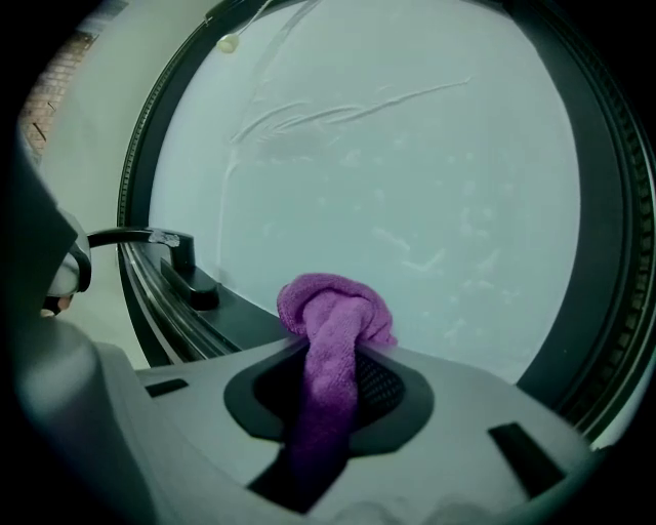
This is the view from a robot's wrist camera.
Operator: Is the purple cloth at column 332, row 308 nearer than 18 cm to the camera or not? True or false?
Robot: True.
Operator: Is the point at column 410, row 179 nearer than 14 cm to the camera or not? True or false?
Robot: True.
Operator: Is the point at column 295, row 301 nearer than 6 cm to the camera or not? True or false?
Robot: False.
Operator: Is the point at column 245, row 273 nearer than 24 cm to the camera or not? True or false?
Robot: True.
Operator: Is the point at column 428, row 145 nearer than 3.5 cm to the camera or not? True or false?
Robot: False.
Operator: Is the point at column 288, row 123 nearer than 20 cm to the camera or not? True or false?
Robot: True.
